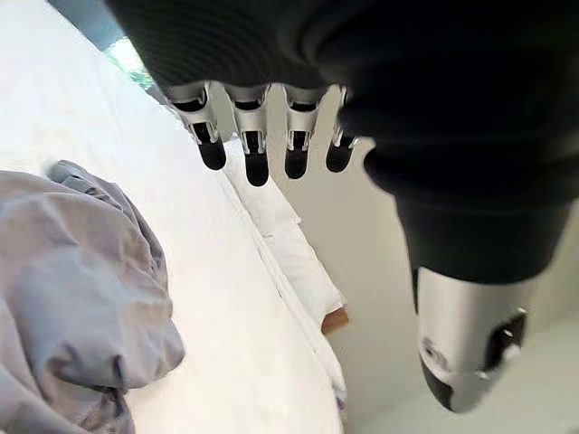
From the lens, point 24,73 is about 15 in away.
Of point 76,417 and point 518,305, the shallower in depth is point 518,305.
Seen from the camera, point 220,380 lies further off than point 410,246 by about 13 in.
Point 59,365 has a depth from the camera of 8 in.
